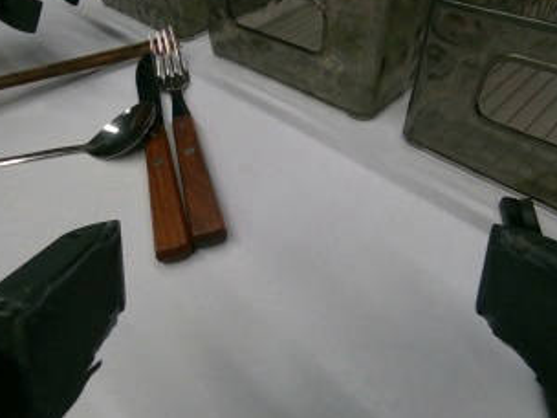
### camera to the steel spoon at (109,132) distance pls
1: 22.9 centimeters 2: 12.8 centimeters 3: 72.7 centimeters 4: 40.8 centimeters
1

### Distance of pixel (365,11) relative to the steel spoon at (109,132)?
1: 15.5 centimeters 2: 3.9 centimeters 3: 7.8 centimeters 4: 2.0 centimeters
1

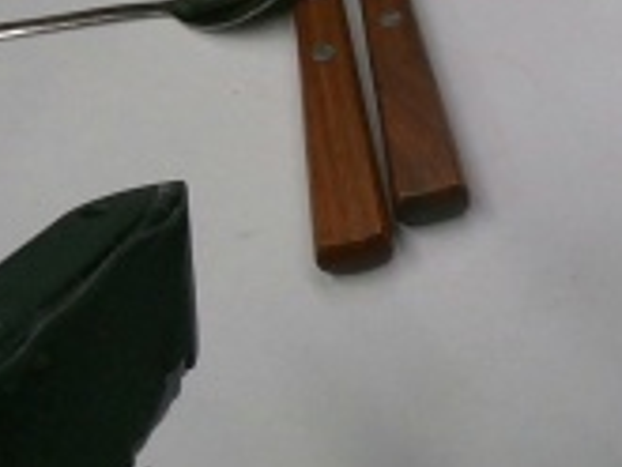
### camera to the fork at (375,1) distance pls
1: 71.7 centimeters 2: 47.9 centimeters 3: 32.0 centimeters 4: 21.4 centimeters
4

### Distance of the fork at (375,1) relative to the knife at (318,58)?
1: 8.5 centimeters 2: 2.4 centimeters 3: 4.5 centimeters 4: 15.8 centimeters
2

